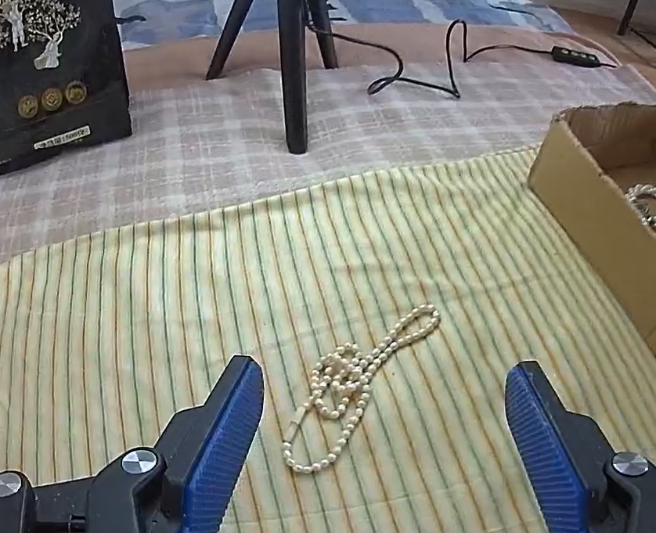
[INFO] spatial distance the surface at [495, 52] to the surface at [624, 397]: 0.42m
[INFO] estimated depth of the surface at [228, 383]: 0.11m
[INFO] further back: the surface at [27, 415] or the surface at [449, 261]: the surface at [449, 261]
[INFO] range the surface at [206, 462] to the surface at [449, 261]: 0.23m
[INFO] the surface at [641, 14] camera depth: 1.66m
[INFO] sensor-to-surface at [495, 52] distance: 0.49m
